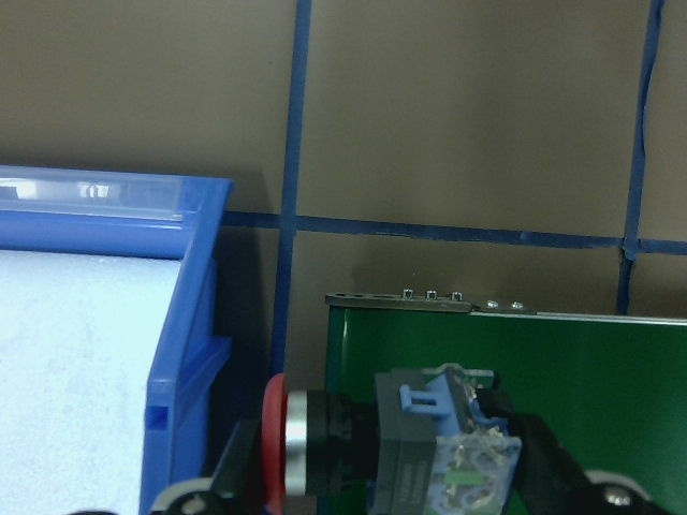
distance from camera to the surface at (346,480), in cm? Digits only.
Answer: 14.6
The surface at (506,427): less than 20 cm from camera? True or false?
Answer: true
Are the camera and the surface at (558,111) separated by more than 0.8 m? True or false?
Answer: false
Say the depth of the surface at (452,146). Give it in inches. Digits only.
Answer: 13.6
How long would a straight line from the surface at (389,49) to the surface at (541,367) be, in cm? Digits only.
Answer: 22.9
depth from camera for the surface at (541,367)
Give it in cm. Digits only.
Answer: 28.7
